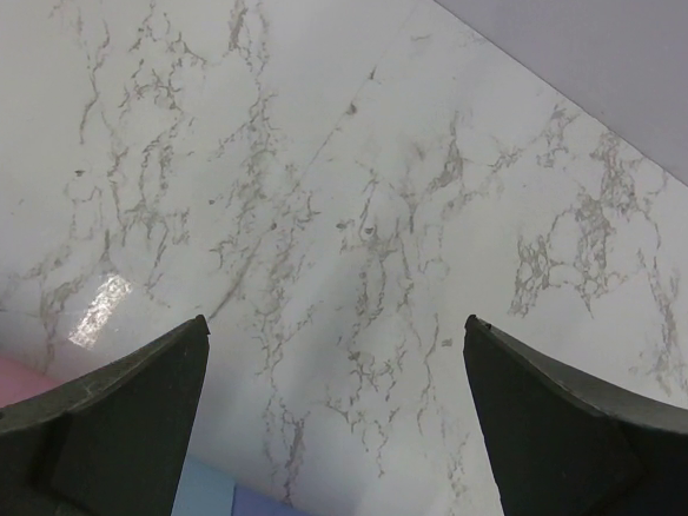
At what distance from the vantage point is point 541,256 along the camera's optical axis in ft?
0.931

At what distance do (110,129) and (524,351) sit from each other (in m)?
0.241

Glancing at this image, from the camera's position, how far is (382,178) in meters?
0.273

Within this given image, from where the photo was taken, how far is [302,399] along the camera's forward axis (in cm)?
25.5

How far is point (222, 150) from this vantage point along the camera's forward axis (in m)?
0.260

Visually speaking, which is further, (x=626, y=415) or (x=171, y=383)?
(x=171, y=383)

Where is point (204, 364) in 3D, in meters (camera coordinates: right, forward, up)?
(-0.045, 0.147, -0.034)

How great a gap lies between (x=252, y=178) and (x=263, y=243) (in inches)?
1.47

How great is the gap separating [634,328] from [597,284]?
0.037m

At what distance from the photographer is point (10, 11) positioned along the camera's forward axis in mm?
249

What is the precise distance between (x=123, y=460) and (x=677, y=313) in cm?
33.1

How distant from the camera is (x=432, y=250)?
0.898ft

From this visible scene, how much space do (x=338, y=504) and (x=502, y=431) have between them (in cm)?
17.2

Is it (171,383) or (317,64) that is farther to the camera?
(317,64)

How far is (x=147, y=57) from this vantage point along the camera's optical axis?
0.258m

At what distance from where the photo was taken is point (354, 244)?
0.267 meters

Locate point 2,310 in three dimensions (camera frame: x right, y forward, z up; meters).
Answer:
(-0.178, 0.236, -0.027)

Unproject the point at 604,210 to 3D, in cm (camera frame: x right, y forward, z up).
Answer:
(16.6, 29.3, 3.0)

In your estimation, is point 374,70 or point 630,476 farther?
point 374,70

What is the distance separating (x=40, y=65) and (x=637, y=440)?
0.307 m

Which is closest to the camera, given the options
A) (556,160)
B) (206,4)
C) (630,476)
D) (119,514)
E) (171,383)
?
(630,476)

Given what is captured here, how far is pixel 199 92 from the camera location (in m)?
0.261

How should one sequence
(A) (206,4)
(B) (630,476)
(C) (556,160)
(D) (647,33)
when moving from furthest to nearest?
(C) (556,160)
(A) (206,4)
(D) (647,33)
(B) (630,476)
